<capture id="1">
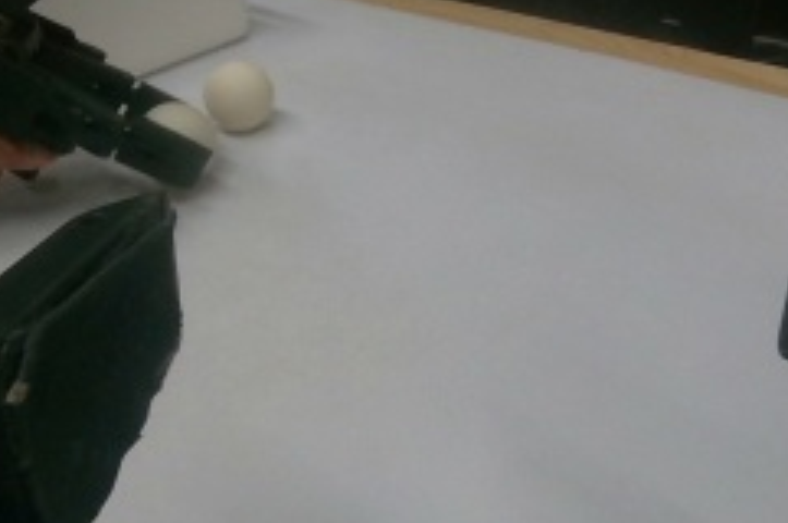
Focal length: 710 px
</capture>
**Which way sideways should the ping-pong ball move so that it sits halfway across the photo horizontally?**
right

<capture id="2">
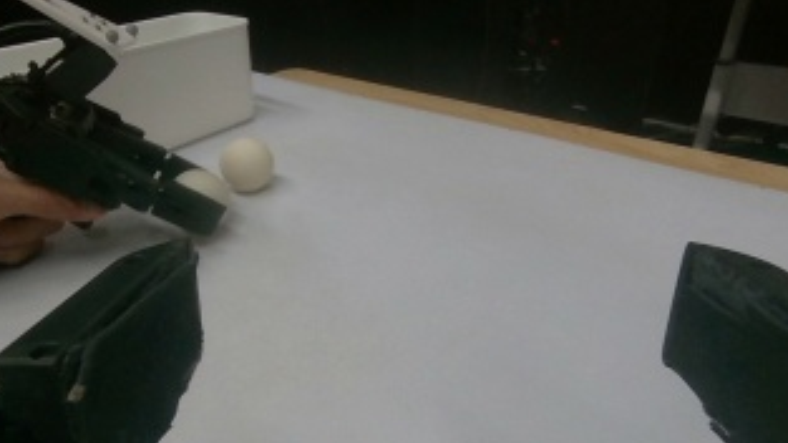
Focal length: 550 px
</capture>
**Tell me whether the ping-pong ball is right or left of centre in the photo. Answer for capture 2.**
left

